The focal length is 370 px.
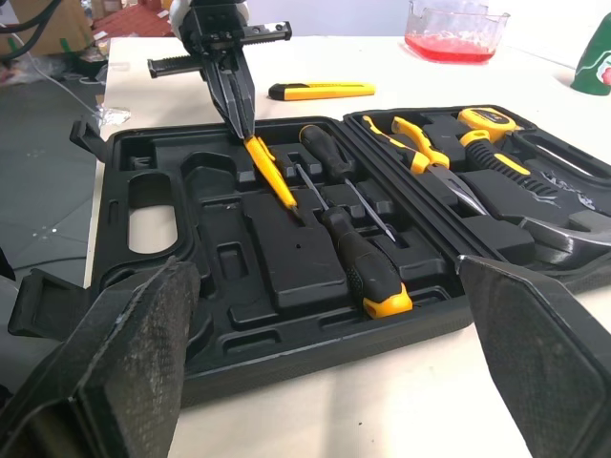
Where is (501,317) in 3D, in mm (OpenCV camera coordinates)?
(42, 20, 81)

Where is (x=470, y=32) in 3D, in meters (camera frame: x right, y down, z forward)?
(0.317, -0.369, 0.729)

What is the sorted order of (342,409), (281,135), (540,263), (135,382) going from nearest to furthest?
(135,382)
(342,409)
(540,263)
(281,135)

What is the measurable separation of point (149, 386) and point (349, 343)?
118 mm

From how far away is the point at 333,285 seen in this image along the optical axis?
20.0 centimetres

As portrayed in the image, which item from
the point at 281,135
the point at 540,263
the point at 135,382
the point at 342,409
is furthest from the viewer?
the point at 281,135

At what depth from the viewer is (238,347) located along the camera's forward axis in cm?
18.3

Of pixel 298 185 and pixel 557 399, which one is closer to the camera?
pixel 557 399

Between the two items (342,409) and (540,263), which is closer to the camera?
(342,409)

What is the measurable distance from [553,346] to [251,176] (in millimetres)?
241

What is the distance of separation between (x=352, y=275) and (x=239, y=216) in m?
0.093

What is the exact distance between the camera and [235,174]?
0.960 feet

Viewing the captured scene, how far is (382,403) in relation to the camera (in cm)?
18.0

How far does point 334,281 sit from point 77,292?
11.9cm

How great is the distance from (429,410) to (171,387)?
5.69 inches

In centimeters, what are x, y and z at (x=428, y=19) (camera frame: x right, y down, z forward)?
(24.6, -41.2, 76.0)

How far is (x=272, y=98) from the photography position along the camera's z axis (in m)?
0.480

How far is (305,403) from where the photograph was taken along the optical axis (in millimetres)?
177

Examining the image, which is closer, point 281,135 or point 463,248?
point 463,248

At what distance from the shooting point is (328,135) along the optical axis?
34.7cm

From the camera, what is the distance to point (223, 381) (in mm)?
152

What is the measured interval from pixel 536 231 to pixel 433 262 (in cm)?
8.8

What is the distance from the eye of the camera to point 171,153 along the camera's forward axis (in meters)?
0.298
